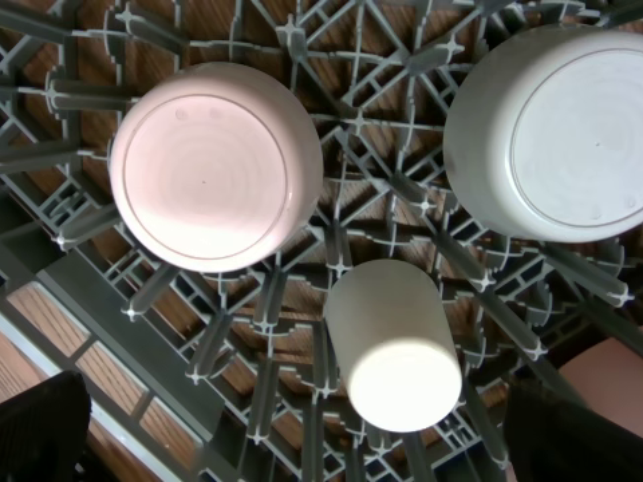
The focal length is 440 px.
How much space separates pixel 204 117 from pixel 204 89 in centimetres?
1.2

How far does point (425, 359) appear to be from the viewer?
0.697 ft

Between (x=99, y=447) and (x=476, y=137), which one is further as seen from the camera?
(x=99, y=447)

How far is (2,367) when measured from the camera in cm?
34.5

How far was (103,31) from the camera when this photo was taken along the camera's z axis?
249mm

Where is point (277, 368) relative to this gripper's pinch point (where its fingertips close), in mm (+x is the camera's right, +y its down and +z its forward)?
(-27, 62, 229)

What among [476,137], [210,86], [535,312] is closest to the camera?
[210,86]

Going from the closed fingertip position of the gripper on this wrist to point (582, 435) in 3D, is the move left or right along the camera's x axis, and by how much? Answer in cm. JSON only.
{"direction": "right", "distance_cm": 4.9}

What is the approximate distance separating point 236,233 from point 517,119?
143mm

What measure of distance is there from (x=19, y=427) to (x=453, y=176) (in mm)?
235

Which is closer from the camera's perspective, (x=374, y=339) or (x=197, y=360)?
(x=374, y=339)

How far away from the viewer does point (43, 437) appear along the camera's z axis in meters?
0.076

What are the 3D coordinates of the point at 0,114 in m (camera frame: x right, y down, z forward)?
(-0.212, -0.084, 0.275)

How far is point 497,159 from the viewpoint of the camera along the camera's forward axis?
211 mm

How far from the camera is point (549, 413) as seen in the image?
0.267ft

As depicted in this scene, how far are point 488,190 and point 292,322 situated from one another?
0.168 metres

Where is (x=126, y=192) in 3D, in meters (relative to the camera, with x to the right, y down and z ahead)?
(-0.095, -0.024, 0.208)

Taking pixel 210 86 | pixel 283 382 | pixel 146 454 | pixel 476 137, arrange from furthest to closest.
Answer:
pixel 283 382 > pixel 146 454 > pixel 476 137 > pixel 210 86

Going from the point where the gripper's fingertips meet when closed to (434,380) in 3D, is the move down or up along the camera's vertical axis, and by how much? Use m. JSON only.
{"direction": "down", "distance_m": 0.035}

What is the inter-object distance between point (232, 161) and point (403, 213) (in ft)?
0.456

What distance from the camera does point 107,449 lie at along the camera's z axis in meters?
0.373

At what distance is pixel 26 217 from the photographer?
0.287 m

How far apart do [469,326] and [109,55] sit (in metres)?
0.305

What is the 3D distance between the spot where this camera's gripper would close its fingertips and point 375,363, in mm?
125

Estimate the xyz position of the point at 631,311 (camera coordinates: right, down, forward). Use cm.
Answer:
(21.8, 4.9, 31.4)

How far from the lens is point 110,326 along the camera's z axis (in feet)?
0.923

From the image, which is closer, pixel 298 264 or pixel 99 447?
pixel 298 264
